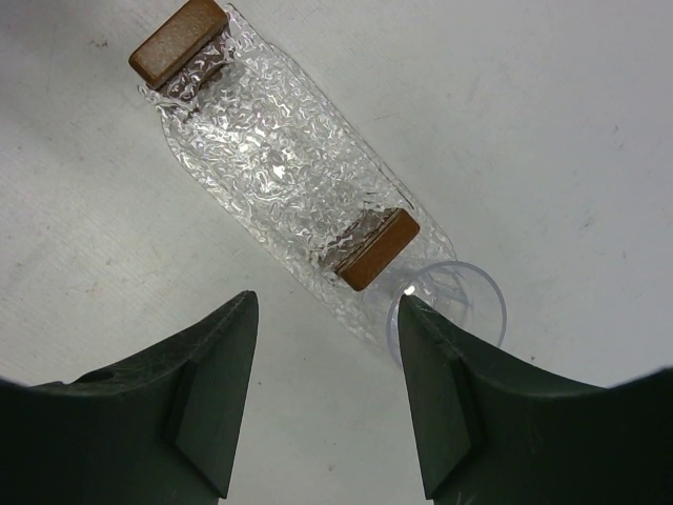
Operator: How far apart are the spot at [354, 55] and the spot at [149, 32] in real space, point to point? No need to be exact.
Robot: It comes to 15 cm.
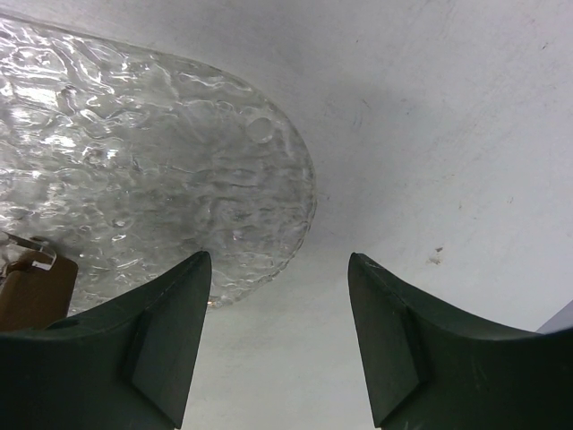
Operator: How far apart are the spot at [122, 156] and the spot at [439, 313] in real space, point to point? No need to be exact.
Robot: It comes to 10 cm.
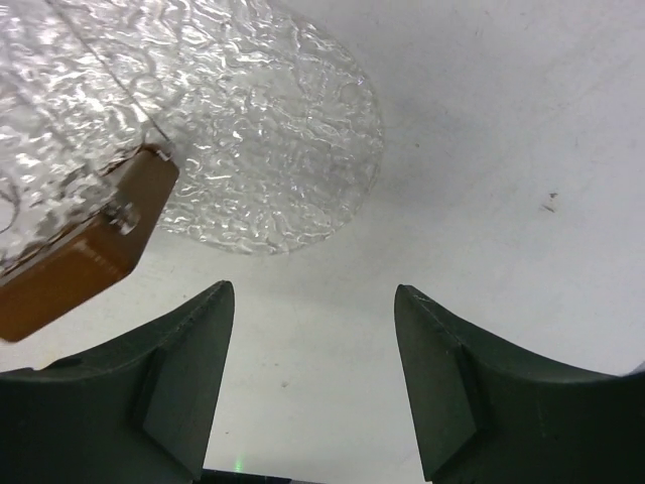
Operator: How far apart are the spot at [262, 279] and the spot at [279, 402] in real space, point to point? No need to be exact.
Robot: It comes to 12 cm.
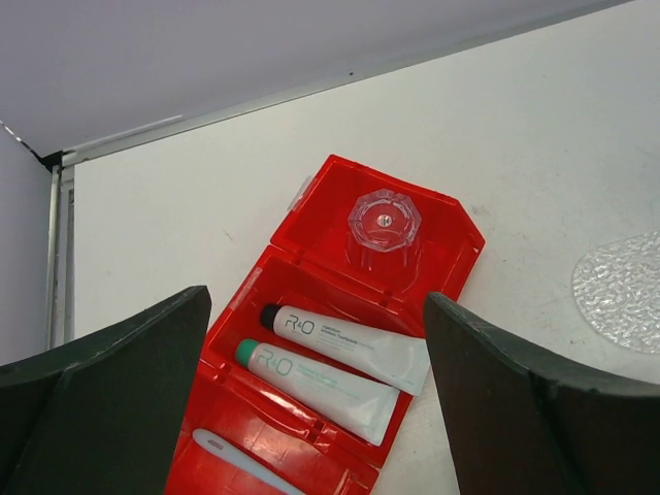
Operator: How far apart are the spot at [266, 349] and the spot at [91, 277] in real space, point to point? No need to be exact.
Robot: It comes to 25 cm.
